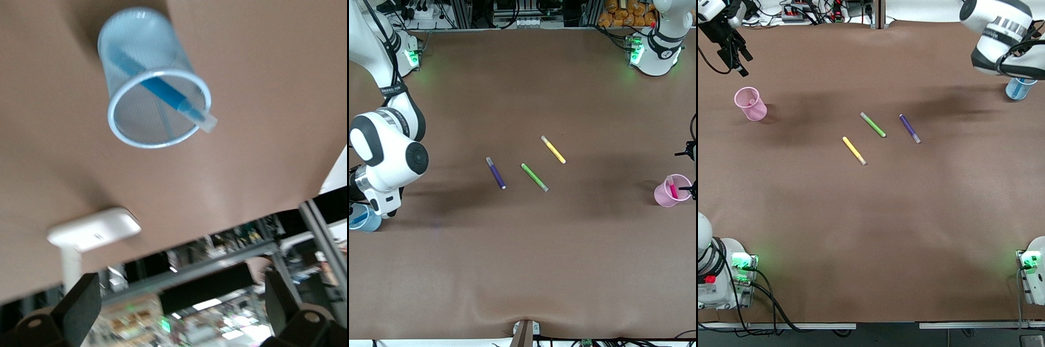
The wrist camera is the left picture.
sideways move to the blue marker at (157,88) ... Left by 1.1 inches
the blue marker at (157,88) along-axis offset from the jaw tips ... 4.0 inches
